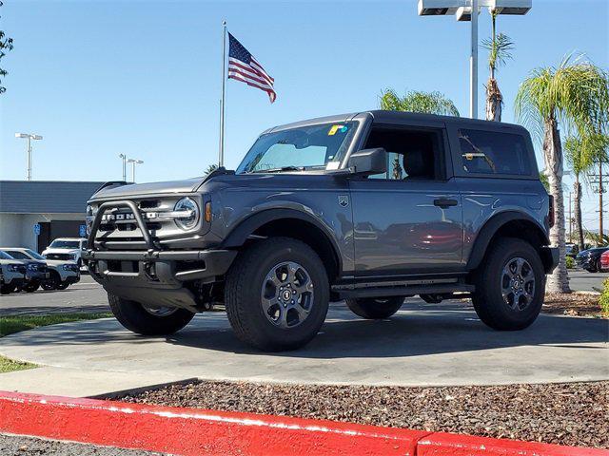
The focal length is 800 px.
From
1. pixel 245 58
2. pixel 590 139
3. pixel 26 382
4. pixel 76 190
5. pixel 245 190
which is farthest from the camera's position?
pixel 76 190

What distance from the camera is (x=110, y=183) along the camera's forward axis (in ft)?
26.1

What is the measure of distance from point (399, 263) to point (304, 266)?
115cm

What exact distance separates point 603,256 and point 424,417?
1059 inches

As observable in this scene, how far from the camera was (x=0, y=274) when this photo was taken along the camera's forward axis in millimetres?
21984

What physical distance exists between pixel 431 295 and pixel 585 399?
3507 mm

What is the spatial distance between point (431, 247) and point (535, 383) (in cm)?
246

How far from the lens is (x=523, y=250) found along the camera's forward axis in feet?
27.7

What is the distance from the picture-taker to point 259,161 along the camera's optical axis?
27.2 feet

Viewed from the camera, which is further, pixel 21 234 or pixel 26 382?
pixel 21 234

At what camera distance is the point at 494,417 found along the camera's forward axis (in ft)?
14.6

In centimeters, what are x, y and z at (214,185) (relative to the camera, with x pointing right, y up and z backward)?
(-74, 35, -659)

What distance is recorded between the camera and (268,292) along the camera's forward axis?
674cm

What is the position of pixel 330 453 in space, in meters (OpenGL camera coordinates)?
(0.13, -1.11, -3.92)

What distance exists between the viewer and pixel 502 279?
8328 mm

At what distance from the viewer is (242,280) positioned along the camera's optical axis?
6539mm

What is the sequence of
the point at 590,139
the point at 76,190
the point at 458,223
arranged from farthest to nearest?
the point at 76,190
the point at 590,139
the point at 458,223

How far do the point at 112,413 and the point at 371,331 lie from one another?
4.49 m

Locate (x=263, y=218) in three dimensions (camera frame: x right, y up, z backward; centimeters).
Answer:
(-35, 8, -670)

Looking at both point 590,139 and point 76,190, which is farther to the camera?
point 76,190

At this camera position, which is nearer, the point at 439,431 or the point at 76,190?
the point at 439,431

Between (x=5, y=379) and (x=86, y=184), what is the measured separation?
51.6 metres

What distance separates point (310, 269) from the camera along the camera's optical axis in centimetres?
688
